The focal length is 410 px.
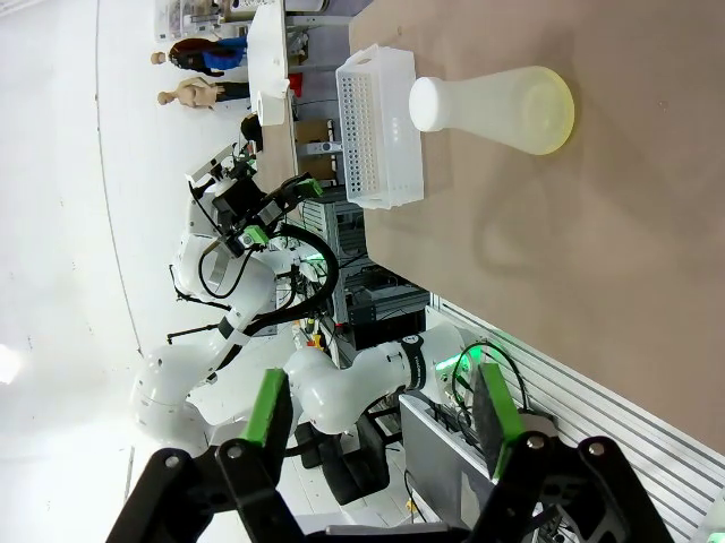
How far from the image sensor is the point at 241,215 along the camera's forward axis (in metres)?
0.551

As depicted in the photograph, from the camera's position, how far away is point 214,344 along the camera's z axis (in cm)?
72.8

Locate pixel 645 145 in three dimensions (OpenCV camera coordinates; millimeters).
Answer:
(265, -127, 310)

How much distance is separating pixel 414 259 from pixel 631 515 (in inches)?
28.82

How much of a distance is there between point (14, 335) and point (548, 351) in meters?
5.441

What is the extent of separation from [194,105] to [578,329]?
4.371 m

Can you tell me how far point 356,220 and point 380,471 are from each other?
1.434m

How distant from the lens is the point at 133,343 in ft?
13.774

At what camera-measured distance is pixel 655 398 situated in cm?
33.6

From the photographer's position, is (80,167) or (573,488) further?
(80,167)

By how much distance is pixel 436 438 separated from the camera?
1.001 meters

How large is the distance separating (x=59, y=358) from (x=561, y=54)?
17.541 ft

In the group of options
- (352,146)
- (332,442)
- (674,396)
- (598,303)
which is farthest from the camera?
(332,442)

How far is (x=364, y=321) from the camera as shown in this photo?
80.66 inches

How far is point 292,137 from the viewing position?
1.577 meters

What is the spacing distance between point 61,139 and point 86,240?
1187 millimetres

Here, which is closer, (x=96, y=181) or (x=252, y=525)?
(x=252, y=525)

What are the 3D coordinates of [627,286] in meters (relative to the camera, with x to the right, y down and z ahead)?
(0.269, 0.007, 0.363)

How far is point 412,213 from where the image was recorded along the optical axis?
764mm

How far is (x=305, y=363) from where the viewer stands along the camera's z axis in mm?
849

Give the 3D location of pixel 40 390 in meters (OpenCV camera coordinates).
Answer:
(-3.993, 1.365, 3.810)

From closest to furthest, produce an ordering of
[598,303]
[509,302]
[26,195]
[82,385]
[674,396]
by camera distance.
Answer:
[674,396], [598,303], [509,302], [26,195], [82,385]

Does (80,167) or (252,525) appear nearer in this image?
(252,525)
